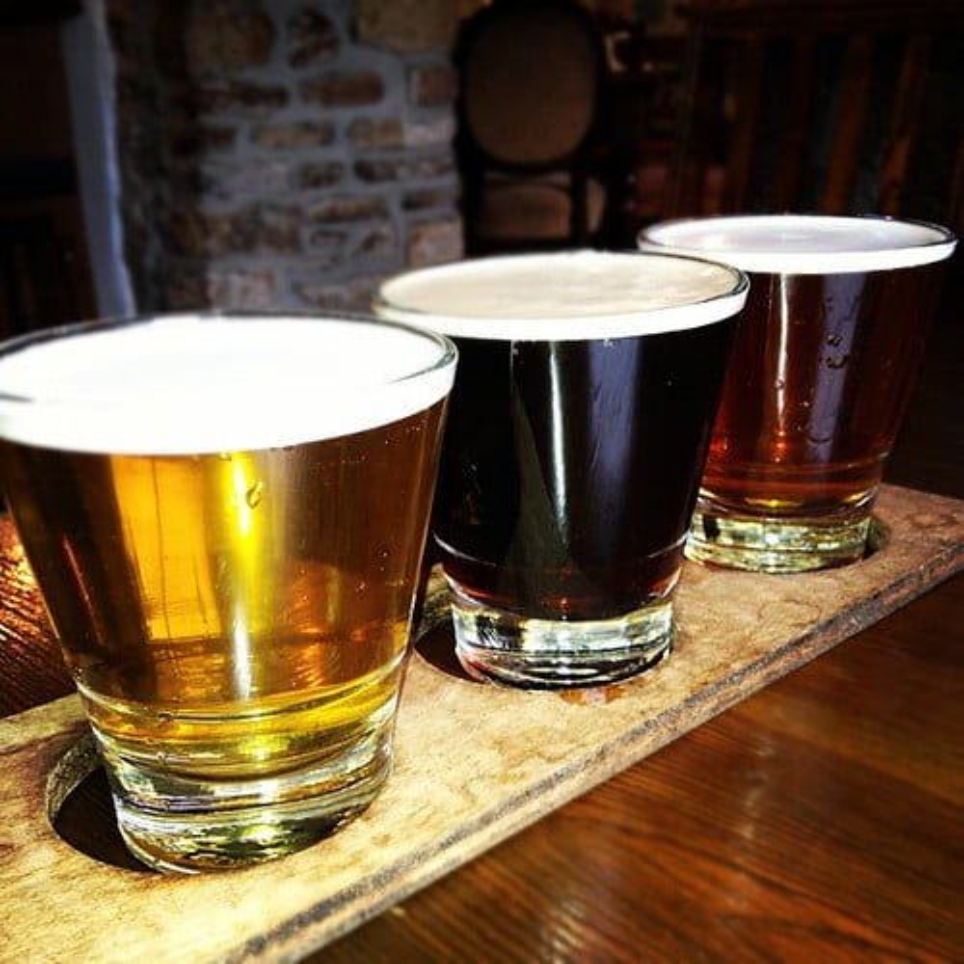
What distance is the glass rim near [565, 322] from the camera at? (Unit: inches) 14.5 inches
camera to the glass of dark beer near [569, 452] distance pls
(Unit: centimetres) 37.8 centimetres
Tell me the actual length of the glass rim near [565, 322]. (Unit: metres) 0.077 metres
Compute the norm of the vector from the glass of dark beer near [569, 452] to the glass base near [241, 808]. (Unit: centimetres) 10.0 centimetres
